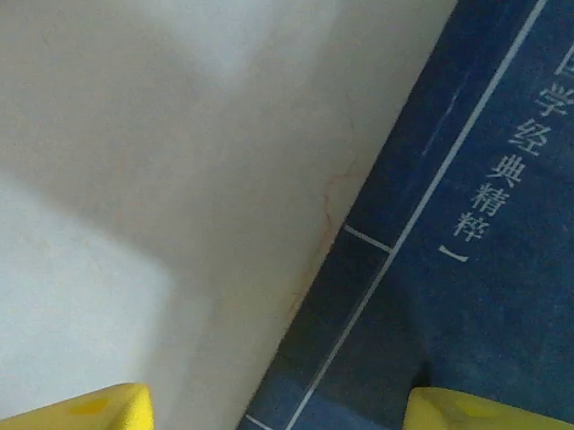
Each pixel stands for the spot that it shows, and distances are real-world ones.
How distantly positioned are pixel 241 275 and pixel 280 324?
0.013m

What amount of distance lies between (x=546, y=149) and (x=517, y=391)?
0.148 feet

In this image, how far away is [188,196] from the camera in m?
0.092

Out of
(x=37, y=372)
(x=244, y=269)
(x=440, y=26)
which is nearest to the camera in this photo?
(x=440, y=26)

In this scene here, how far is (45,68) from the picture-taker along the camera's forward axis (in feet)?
0.293

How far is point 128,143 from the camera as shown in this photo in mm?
91

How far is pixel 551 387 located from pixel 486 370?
0.038ft

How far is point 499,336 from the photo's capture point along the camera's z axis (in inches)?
3.34

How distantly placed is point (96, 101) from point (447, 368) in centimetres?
8.3

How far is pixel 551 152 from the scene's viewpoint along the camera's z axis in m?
0.073

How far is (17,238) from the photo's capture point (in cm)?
10.5

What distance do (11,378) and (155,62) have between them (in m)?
0.094

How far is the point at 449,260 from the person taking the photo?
82 millimetres

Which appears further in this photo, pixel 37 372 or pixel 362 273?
pixel 37 372

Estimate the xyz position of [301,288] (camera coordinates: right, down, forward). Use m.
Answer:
(0.003, 0.014, 0.093)

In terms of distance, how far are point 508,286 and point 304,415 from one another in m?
0.050

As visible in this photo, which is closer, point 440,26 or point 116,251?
point 440,26

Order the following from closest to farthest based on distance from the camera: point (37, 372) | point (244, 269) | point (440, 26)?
point (440, 26), point (244, 269), point (37, 372)

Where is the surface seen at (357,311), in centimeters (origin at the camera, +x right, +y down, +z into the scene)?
(1.3, 1.8, 9.0)

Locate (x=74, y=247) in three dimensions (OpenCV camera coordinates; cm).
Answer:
(-4.6, 0.7, 10.2)

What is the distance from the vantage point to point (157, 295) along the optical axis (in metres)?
0.101

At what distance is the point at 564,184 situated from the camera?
74 millimetres
